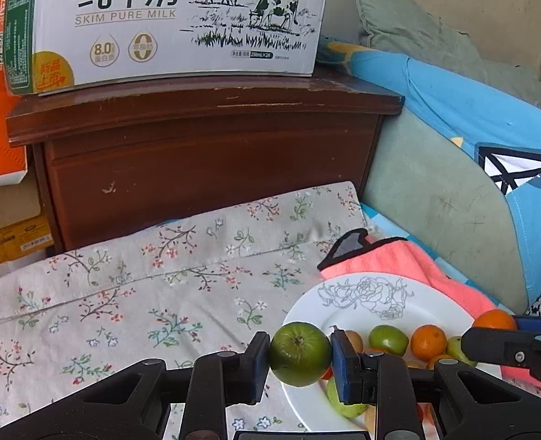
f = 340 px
In camera coordinates, the round green fruit at column 301, row 353 has a depth of 5.1 in.
By my estimate, the white plate at column 376, row 302 is 12.2 in from the camera.
Of the dark wooden cabinet at column 211, row 156 and the floral cloth at column 120, row 289, the lower depth value goes to the floral cloth.
The camera is separated from the surface at column 495, row 35 by 39.5 in.
In this image, the depth of the milk carton box at column 170, row 9 is roughly 11.8 in.
The direct distance between the white plate at column 376, row 302 and the floral cloth at column 120, row 289 works out to 10.0 in.
